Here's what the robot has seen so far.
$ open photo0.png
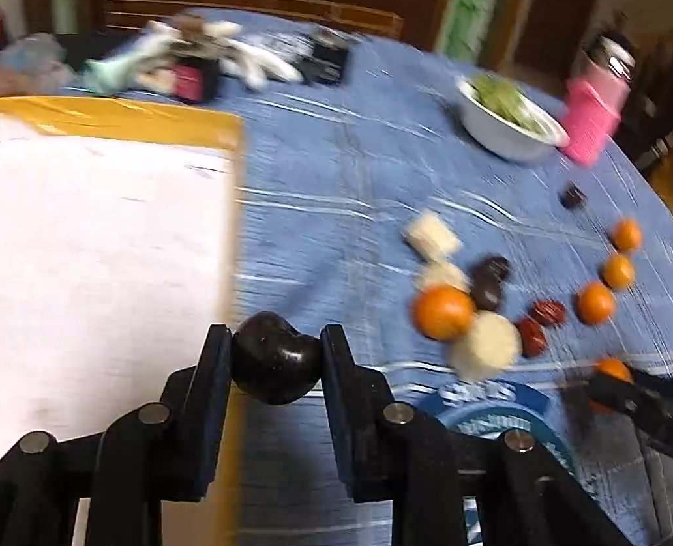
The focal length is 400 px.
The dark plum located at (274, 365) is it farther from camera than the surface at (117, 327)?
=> no
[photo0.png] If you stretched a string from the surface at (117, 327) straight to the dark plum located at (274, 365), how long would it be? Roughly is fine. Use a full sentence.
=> The surface at (117, 327) and the dark plum located at (274, 365) are 5 in apart.
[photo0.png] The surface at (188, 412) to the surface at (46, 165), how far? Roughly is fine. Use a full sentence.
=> The surface at (188, 412) and the surface at (46, 165) sit about 11 in from each other.
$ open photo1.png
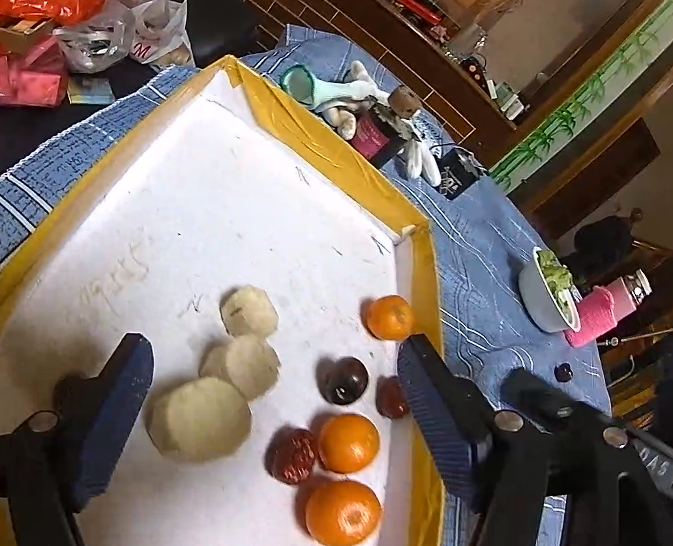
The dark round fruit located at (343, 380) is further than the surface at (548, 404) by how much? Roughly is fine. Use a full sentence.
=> The depth gap between the surface at (548, 404) and the farther dark round fruit located at (343, 380) is 2 in.
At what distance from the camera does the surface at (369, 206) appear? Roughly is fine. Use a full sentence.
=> The surface at (369, 206) has a depth from the camera of 14 in.
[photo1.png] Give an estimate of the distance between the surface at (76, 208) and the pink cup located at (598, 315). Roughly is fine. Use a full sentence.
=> Between the surface at (76, 208) and the pink cup located at (598, 315), the distance is 29 in.
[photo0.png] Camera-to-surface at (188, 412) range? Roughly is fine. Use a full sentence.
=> The surface at (188, 412) lies at roughly 3 in from the camera.
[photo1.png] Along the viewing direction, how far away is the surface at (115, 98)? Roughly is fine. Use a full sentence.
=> The photo places the surface at (115, 98) at a depth of 25 in.
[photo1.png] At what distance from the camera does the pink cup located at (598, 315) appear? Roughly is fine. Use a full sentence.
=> The depth of the pink cup located at (598, 315) is 24 in.
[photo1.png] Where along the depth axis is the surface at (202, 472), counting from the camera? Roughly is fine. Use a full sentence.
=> The camera is separated from the surface at (202, 472) by 6 in.
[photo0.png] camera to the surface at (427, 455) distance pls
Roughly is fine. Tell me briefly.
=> The surface at (427, 455) is at a depth of 3 in.
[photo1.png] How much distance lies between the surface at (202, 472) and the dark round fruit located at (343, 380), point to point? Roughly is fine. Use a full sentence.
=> From the surface at (202, 472) to the dark round fruit located at (343, 380) it is 4 in.
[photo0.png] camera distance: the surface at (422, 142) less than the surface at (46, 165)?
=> no
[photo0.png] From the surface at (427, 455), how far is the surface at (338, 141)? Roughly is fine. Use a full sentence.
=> The direct distance between the surface at (427, 455) and the surface at (338, 141) works out to 13 in.
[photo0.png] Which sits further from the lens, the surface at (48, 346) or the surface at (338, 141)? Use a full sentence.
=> Of the surface at (338, 141) and the surface at (48, 346), the camera is farther from the surface at (338, 141).
